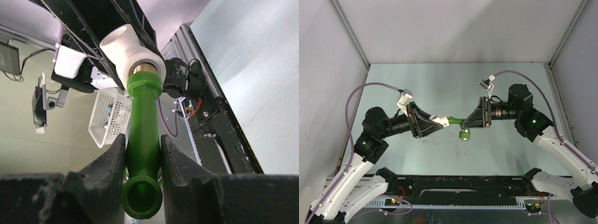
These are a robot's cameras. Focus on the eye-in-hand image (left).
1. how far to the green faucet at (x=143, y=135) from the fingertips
around 2.7 cm
